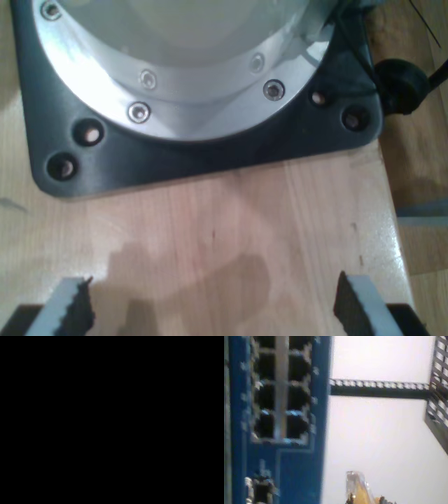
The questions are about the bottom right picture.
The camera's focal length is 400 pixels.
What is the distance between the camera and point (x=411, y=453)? 392.2 centimeters
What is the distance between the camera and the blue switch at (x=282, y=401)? 18.8 centimeters
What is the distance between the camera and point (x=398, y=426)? 314.3 centimeters
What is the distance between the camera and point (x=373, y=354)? 311.4 centimeters
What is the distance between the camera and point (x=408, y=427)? 314.2 centimeters
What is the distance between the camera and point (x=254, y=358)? 18.1 centimeters
